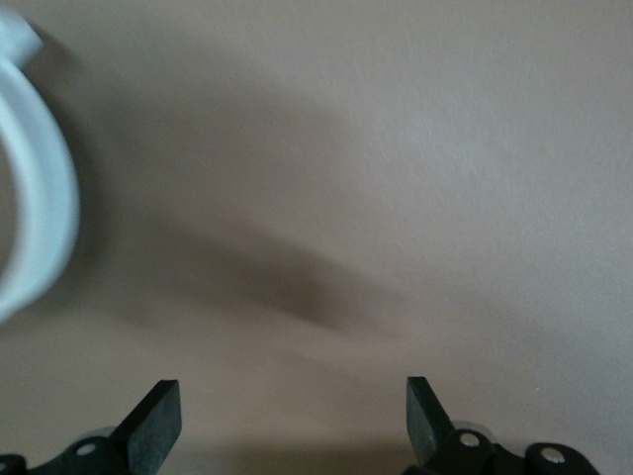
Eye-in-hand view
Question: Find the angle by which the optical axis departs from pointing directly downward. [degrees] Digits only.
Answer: 17

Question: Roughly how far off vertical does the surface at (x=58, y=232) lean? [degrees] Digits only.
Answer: 21

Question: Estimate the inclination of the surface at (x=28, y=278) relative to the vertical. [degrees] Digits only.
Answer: 43

